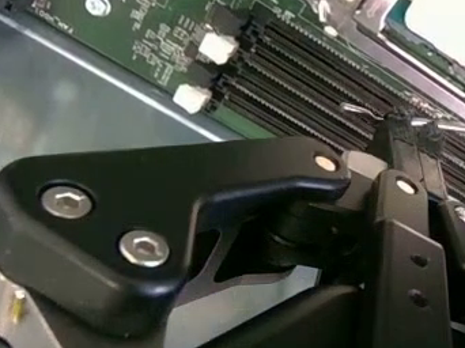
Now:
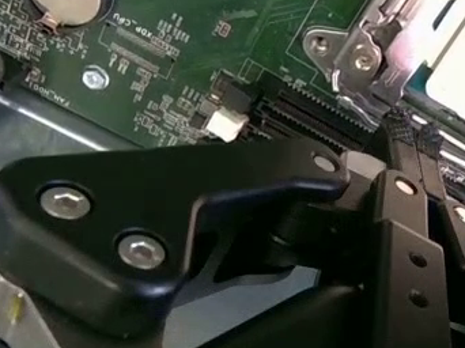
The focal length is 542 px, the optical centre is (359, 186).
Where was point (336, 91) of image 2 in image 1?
[322, 22]
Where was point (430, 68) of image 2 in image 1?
[409, 0]
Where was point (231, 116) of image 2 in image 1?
[223, 39]
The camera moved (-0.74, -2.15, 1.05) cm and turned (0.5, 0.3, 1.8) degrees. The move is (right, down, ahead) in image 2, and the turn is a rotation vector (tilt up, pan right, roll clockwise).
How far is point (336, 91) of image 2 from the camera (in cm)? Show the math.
Match in image 1: (322, 22)
Lens distortion: small
With the camera's turn undone = (322, 22) rotated by (-0.5, -0.3, -1.8) degrees = (314, 28)
Parallax in y = 28 - 91 = -63 px
Pixels from centre = 28 - 186 = -158 px
Depth = (focal length * move down - pixels from centre * move ahead) / parallax = (542 * (-2.15) - (-158) * 1.05) / (-63) = (-1165.3 - (-165.9)) / (-63) = -999.4 / (-63) = 15.9 cm
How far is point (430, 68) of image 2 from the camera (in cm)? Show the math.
Match in image 1: (409, 0)
Lens distortion: small
With the camera's turn undone = (409, 0) rotated by (-0.5, -0.3, -1.8) degrees = (400, 4)
Parallax in y = 4 - 68 = -64 px
Pixels from centre = 4 - 186 = -182 px
Depth = (focal length * move down - pixels from centre * move ahead) / parallax = (542 * (-2.15) - (-182) * 1.05) / (-64) = (-1165.3 - (-191.1)) / (-64) = -974.2 / (-64) = 15.2 cm
